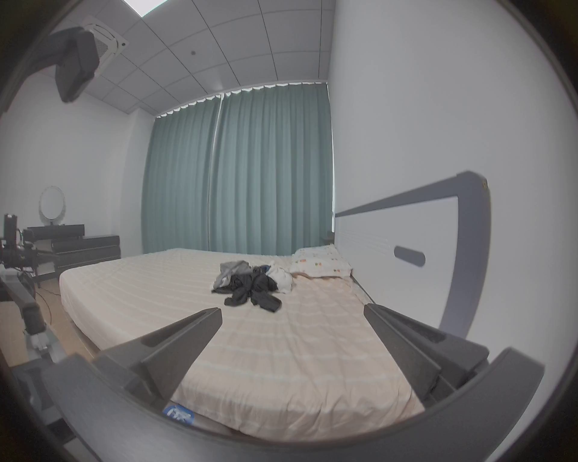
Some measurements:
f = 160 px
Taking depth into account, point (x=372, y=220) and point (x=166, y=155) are 3.21 metres apart.
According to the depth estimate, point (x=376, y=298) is 0.57 metres from the camera.
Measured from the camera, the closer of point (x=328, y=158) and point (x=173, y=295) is point (x=173, y=295).
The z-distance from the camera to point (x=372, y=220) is 0.67 metres.
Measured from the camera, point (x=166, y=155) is 2.14 metres away.
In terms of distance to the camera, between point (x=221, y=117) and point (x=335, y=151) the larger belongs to point (x=221, y=117).
